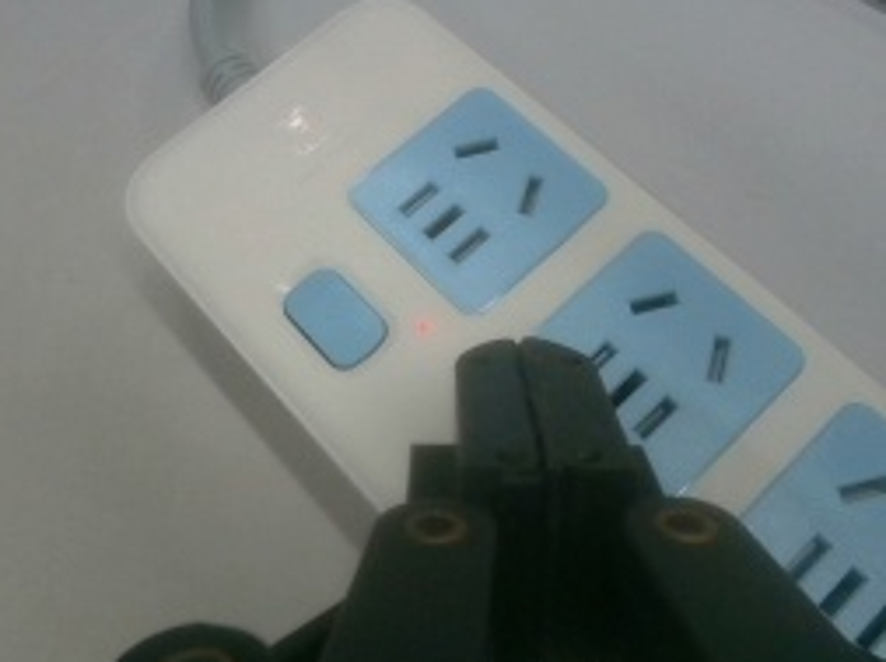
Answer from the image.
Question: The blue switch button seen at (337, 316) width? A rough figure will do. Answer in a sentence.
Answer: That'd be about 1 cm.

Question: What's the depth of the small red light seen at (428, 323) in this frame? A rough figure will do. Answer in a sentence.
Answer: I'd estimate 13 cm.

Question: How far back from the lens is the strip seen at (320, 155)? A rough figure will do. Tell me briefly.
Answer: Approximately 14 cm.

